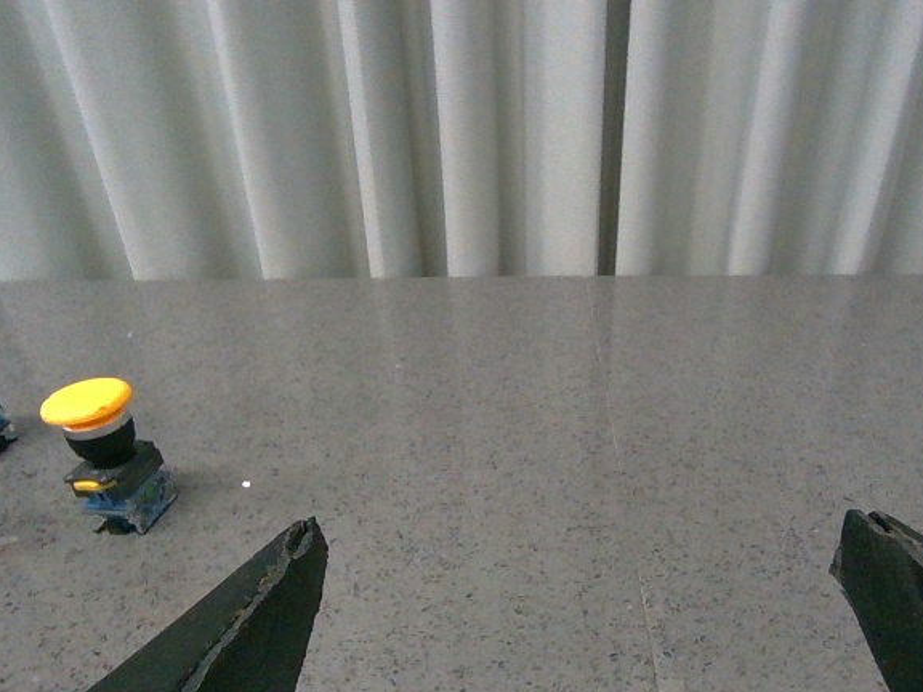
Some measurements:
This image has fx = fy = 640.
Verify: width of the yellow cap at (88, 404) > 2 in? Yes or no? no
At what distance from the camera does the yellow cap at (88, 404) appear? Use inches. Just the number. 11.8
